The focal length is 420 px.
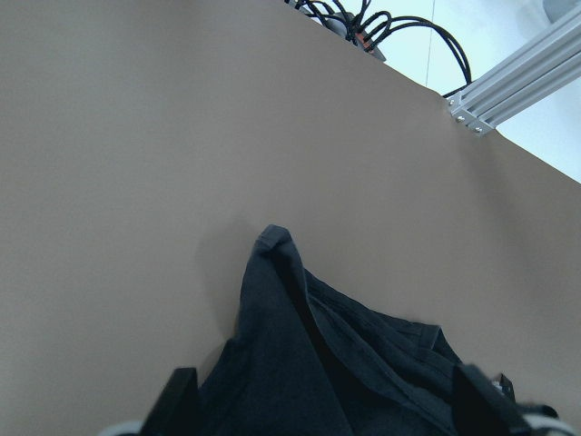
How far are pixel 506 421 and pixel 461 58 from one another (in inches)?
25.46

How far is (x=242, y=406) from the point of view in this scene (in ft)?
1.081

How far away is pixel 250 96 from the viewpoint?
0.434 m

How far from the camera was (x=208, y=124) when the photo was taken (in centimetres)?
40.2

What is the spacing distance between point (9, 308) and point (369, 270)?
30.9 cm

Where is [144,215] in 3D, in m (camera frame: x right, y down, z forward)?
(-0.124, -0.001, 0.348)

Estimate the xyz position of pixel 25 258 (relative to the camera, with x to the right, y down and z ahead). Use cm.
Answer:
(-19.3, 2.9, 30.1)

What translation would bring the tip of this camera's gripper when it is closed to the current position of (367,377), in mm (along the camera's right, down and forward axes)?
(53, 85, 215)

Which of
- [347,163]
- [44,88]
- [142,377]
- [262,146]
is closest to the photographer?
[142,377]

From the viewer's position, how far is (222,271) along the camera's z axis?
0.364m

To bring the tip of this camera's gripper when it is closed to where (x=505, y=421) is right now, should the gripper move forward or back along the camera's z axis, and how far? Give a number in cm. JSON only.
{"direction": "back", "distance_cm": 5.0}

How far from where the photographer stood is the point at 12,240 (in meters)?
0.301

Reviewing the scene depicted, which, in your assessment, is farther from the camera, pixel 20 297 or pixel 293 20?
pixel 293 20

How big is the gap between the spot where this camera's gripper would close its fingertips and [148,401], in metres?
0.205

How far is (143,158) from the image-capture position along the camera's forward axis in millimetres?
363

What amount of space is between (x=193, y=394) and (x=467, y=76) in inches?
24.08

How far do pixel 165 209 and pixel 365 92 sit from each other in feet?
0.959

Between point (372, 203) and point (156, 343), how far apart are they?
0.264m

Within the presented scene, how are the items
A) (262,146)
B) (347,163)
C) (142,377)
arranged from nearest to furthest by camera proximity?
(142,377)
(262,146)
(347,163)

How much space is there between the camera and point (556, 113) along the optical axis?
893 millimetres

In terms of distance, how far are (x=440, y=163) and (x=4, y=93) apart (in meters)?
0.465

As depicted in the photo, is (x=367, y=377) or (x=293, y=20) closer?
(x=367, y=377)

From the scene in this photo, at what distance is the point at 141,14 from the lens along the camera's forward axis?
406 mm

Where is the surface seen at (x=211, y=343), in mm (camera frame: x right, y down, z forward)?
(-67, 103, 341)

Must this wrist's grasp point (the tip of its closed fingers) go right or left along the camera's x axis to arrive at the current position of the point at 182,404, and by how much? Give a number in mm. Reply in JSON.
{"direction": "left", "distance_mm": 45}

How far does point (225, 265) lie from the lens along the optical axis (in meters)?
0.367

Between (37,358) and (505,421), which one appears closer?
(505,421)
